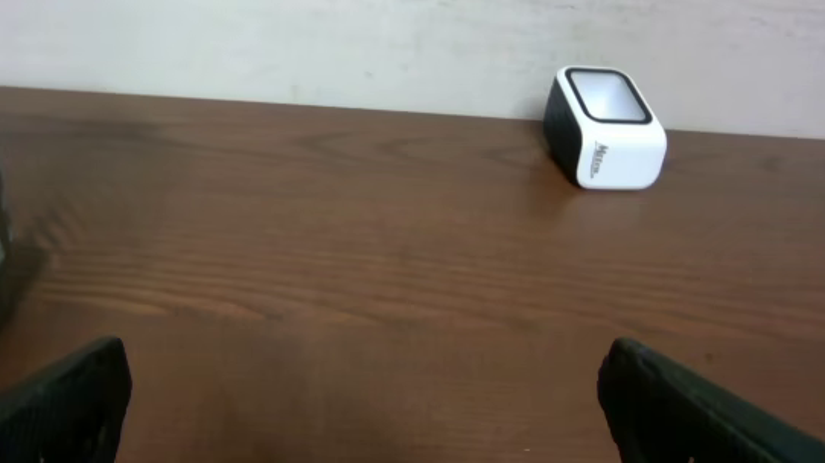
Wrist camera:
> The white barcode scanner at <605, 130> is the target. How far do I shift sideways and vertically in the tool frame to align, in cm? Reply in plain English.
Move the gripper 22.5 centimetres right and 8.0 centimetres down.
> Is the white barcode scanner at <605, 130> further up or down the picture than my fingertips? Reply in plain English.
The white barcode scanner at <605, 130> is further up in the picture.
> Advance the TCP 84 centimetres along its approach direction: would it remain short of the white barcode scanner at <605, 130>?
No
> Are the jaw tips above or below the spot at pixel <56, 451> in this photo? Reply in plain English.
In the photo, the jaw tips are above the spot at pixel <56, 451>.
